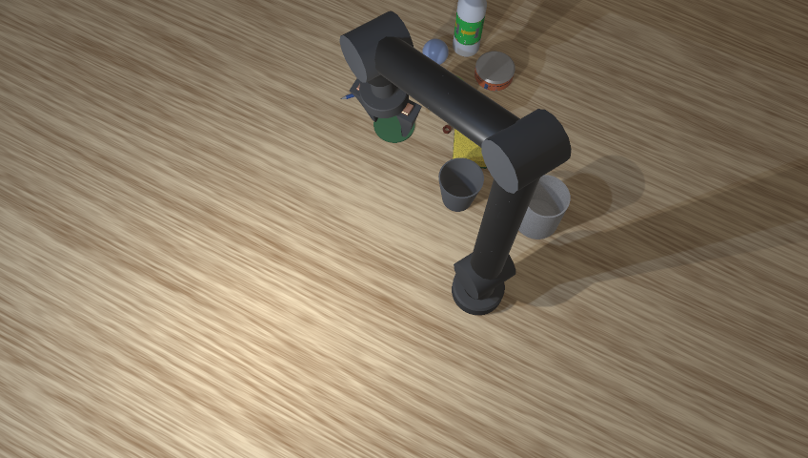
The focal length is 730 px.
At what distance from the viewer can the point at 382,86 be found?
1134 millimetres

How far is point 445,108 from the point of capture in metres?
0.959

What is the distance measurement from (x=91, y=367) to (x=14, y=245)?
0.999 feet

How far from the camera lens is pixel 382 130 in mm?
1547

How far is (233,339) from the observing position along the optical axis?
1368mm

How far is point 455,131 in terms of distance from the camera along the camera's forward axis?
1.516m

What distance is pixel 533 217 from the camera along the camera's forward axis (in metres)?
1.379

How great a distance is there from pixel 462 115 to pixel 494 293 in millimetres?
520

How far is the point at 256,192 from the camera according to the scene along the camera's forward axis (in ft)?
4.884

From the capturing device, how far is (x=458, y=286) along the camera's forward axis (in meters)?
1.381

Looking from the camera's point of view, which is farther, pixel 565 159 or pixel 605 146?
pixel 605 146

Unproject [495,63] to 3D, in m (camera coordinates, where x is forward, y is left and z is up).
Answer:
(1.582, -0.198, 0.356)

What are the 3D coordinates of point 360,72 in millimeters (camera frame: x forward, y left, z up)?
(1069, 63, 227)

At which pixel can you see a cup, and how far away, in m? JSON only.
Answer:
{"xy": [459, 183], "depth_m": 1.494}

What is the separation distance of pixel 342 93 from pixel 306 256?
0.382 m

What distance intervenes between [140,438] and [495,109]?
0.862 meters

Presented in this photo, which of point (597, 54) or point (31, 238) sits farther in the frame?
point (597, 54)

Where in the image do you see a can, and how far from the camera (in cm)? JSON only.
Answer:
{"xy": [494, 71], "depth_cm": 157.4}

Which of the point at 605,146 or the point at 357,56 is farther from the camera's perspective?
the point at 605,146
